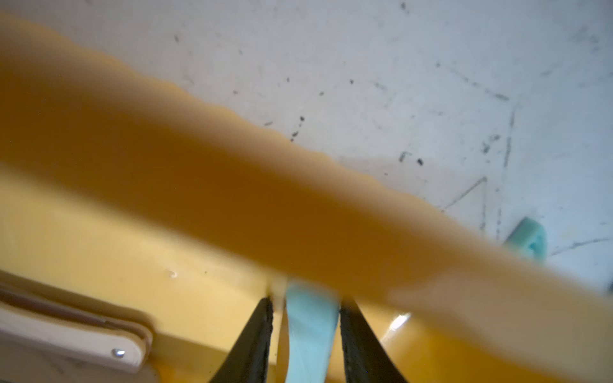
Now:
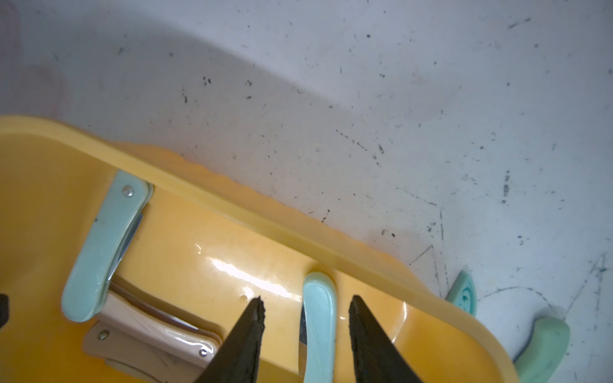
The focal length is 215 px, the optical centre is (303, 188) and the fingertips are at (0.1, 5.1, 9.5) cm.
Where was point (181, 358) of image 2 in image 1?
[87, 361]
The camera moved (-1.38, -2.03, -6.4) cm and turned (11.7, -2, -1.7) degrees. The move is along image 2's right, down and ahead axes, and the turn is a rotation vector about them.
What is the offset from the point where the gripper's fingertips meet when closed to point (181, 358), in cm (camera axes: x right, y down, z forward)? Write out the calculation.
In image 1: (87, 361)
Lens distortion: small
With the camera's turn undone = (87, 361) rotated by (-11.7, 2, 1.7) degrees = (52, 431)
Shift in x = 52 - 181 = -129 px
Pixels from centre = 52 - 303 = -251 px
Depth = (focal length * move right - pixels from centre * move ahead) / shift = (215 * (-1.38) - (-251) * (-6.4)) / (-129) = (-296.7 - 1606.4) / (-129) = -1903.1 / (-129) = 14.8 cm
Right of the camera ≈ -8.4 cm
Down from the camera ≈ 11.0 cm
Offset = (right, down, depth) - fingertips = (-8.4, 11.0, 14.8) - (0.1, 5.1, 9.5) = (-8.5, 5.9, 5.3) cm
Between the fingers? no
